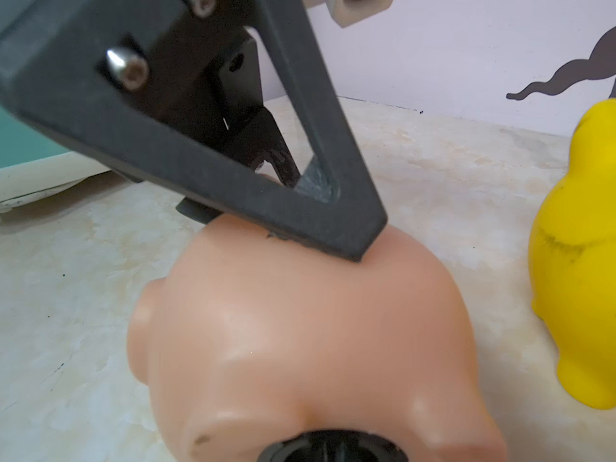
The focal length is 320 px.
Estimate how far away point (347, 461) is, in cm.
8.1
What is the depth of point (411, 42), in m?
0.533
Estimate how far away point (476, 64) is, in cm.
47.9
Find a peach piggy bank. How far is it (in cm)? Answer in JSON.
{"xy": [281, 342], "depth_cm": 7.7}
